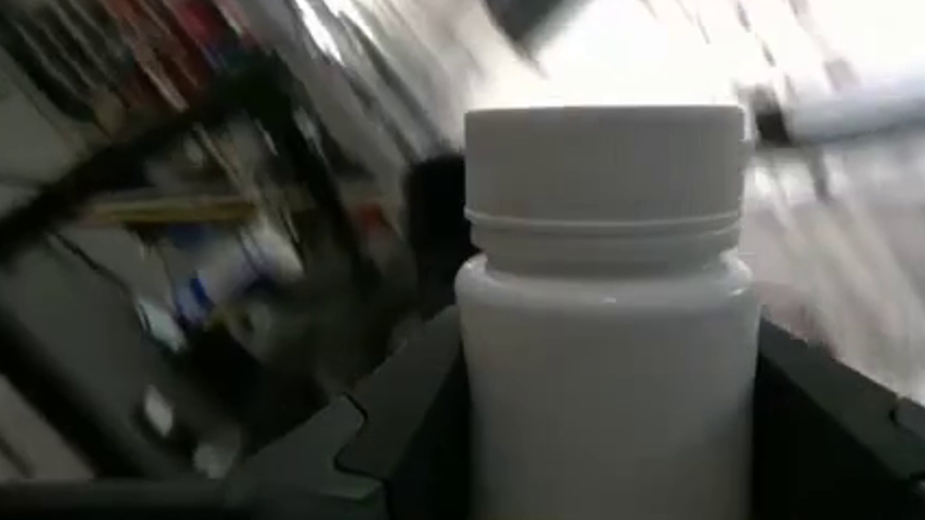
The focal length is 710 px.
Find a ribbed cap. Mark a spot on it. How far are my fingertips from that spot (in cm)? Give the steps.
Where the fingertips would meet: pixel (600, 338), depth ~ 11.0 cm
Ribbed cap: pixel (584, 166), depth ~ 7.7 cm
Ahead = object depth - fingertip depth = 7.7 - 11.0 = -3.3 cm
Right of the fingertips ~ -0.5 cm
Down from the fingertips ~ -2.4 cm
Straight-line distance = sqrt(ahead**2 + right**2 + down**2) = sqrt((-3.3)**2 + (-0.5)**2 + (-2.4)**2) = 4.1 cm
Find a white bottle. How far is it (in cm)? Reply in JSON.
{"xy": [608, 303], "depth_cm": 7.6}
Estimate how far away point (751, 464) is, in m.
0.089
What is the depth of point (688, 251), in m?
0.078
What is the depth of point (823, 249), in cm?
306.8
